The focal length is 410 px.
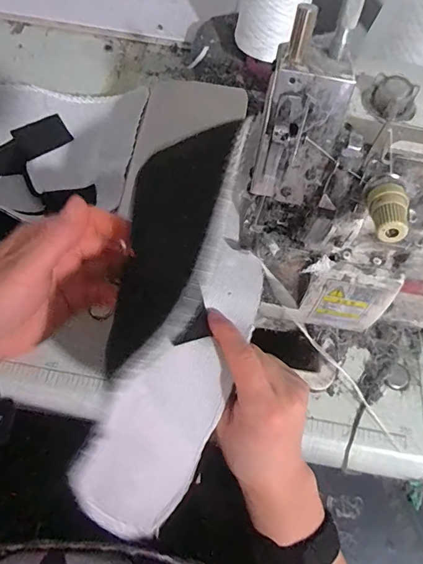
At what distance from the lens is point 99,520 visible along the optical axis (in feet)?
0.662

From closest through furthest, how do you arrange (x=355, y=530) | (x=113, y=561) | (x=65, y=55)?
(x=113, y=561), (x=355, y=530), (x=65, y=55)

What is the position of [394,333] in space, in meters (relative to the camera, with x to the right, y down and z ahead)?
(0.185, 0.052, 0.413)

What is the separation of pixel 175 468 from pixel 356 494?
0.762 ft

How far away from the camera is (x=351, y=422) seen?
389 mm

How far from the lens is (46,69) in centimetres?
51.7

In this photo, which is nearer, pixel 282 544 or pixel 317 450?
pixel 282 544

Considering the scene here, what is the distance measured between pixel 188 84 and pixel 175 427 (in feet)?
1.044

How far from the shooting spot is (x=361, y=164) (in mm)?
253

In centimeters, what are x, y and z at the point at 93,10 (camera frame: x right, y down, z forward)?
(-16.4, -37.8, 56.8)

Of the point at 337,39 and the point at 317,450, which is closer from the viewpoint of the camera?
the point at 337,39

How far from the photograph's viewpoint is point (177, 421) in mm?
285

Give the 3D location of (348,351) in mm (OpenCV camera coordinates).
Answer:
(139, 70, 413)

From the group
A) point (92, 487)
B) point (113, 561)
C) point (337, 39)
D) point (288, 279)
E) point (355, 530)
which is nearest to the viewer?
point (92, 487)

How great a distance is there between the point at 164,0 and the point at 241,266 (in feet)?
1.526

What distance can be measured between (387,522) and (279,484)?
19.2 cm

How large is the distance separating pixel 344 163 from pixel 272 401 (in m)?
0.156

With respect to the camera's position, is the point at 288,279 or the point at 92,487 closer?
the point at 92,487

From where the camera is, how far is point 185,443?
286mm

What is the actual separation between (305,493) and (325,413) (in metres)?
0.102

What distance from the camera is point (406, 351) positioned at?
0.412 m

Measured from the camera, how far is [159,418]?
0.273 meters

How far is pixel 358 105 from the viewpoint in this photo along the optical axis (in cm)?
25.7
